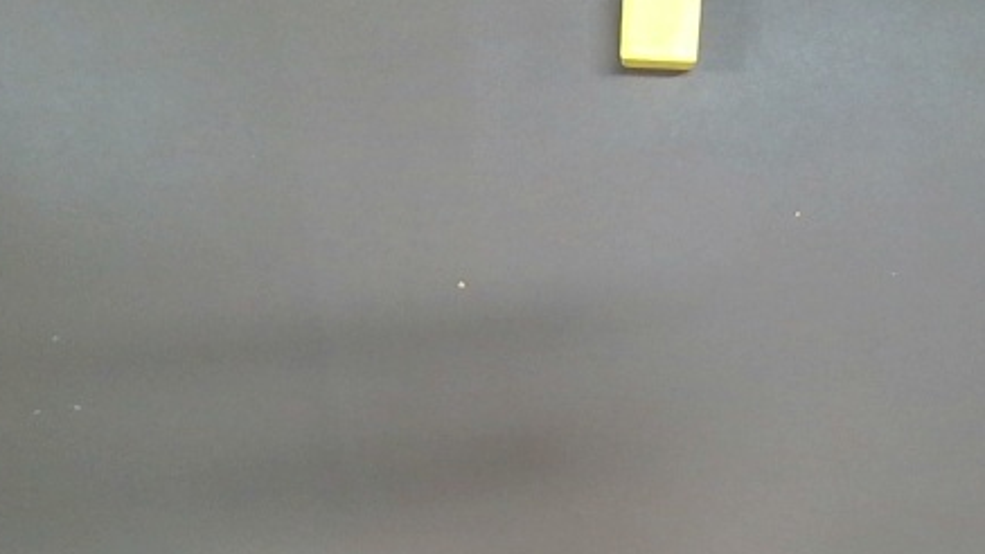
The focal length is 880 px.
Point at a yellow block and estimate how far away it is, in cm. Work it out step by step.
Position in the image: (663, 23)
Opposite edges: (618, 23), (699, 26)
Apparent span = √((699 - 618)² + (26 - 23)²) = 81 px
True span ≈ 5.2 cm
Distance from the camera = focal length × true span / apparent span = 880 × 5.2 / 81 = 56.5 cm
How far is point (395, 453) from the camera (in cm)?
66.3
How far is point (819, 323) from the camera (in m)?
0.632
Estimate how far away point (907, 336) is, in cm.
63.2
